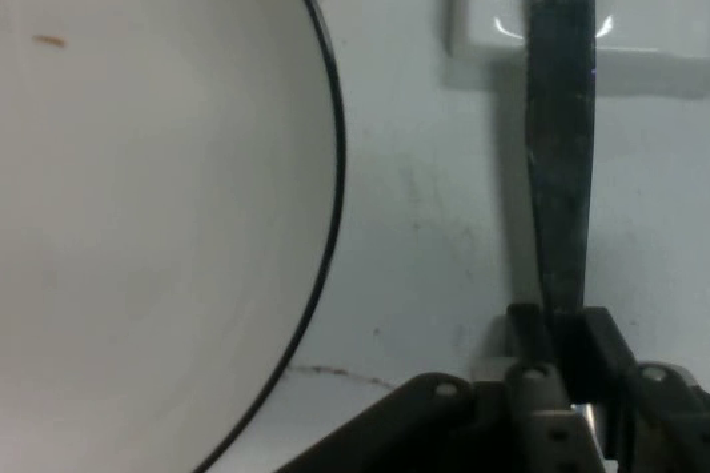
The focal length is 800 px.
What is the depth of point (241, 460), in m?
0.196
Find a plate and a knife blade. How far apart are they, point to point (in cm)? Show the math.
Plate: at (147, 195), depth: about 19.5 cm
Knife blade: at (558, 128), depth: about 19.0 cm
Offset across the image: about 10.0 cm
Depth offset = 19.5 - 19.0 = 0.5 cm
Distance = sqrt(offset across the image^2 + depth offset^2) = sqrt(10.0^2 + 0.5^2) = 10.0 cm
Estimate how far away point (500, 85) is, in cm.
20.7
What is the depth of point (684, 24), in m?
0.198
